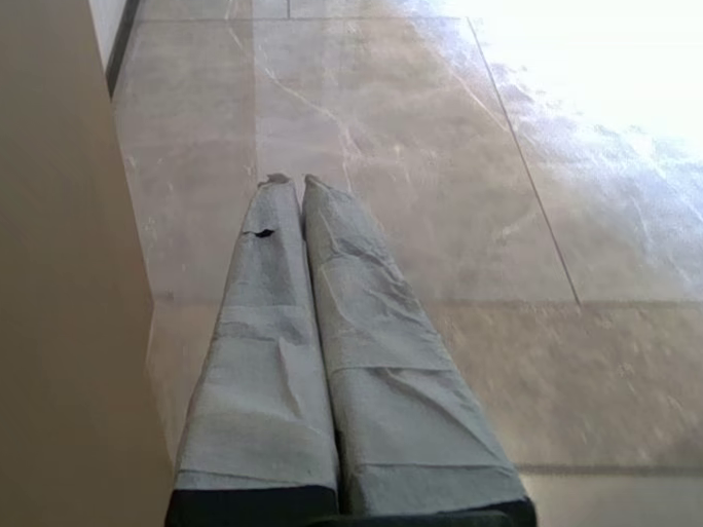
Between pixel (545, 21) and pixel (366, 152), the one lying at greater depth is pixel (545, 21).
A straight line from pixel (545, 21) to pixel (329, 114) would be 61cm long.
The additional distance from the camera to pixel (198, 167), beyond pixel (494, 381), is 23cm.
